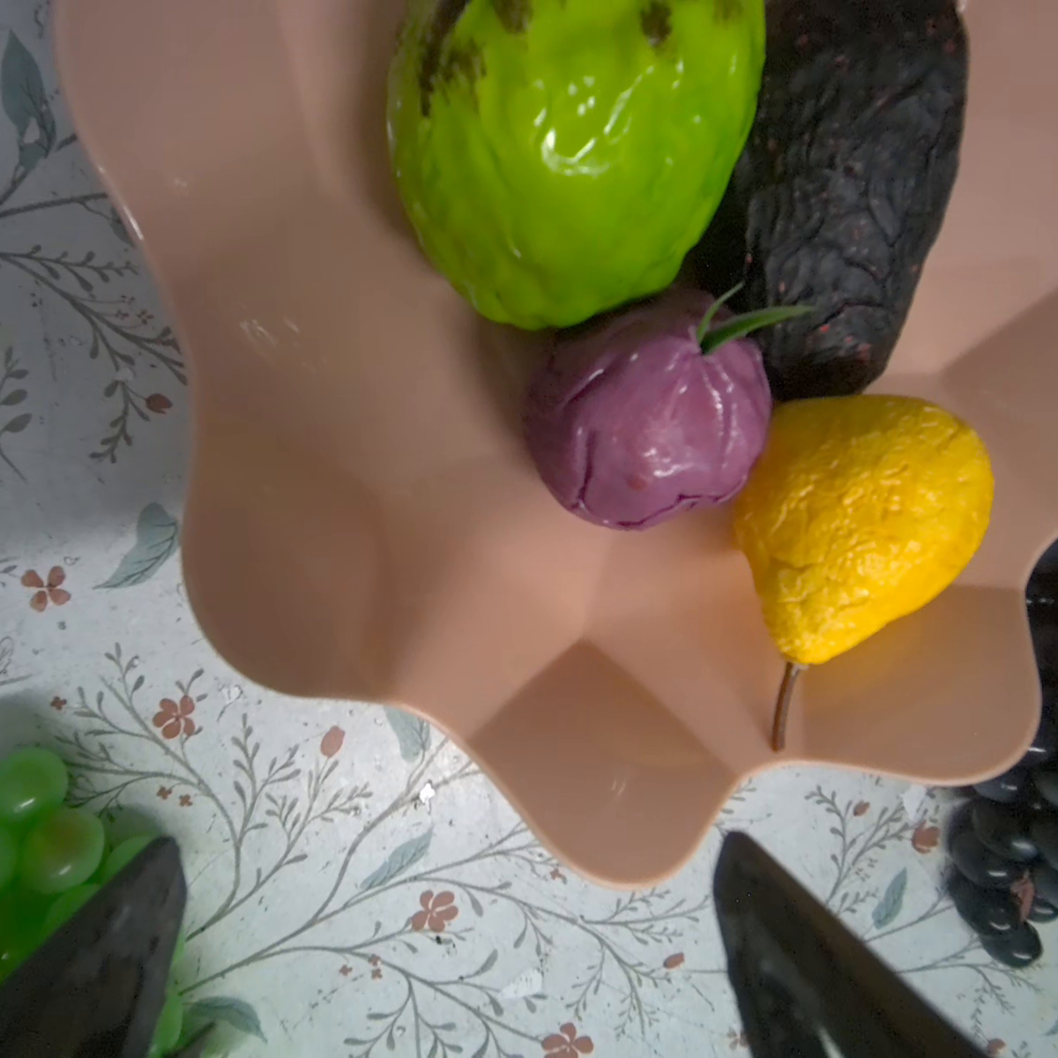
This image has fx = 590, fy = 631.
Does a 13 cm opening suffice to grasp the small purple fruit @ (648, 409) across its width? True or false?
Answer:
true
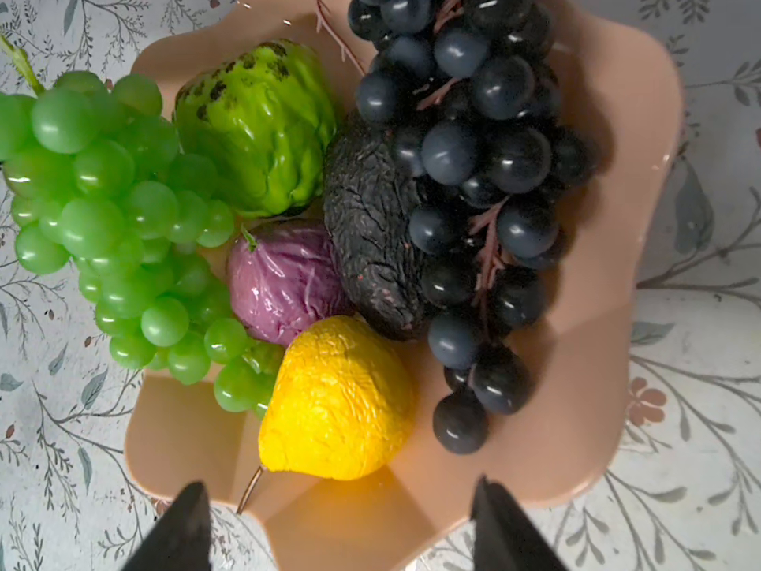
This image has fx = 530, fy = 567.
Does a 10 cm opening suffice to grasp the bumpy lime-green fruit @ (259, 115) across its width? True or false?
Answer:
true
